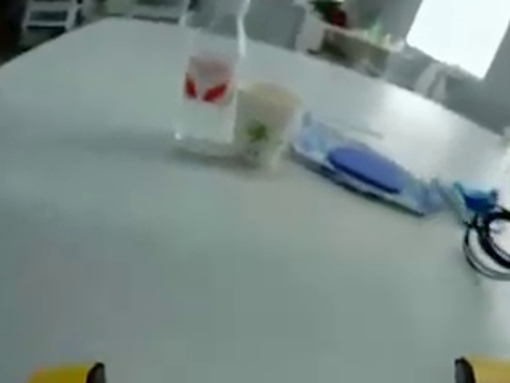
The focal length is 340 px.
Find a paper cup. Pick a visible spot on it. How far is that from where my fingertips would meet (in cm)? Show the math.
Where the fingertips would meet: at (262, 352), depth ≈ 12.4 cm
Paper cup: at (266, 107), depth ≈ 33.4 cm
Ahead = object depth − fingertip depth = 33.4 − 12.4 = 21.0 cm
Right of the fingertips ≈ -0.1 cm
Down from the fingertips ≈ -16.6 cm
Total distance = √(ahead² + right² + down²) = √(21.0² + (-0.1)² + (-16.6)²) = 26.8 cm
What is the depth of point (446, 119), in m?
1.007
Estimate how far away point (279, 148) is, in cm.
37.8
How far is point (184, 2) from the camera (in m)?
2.089
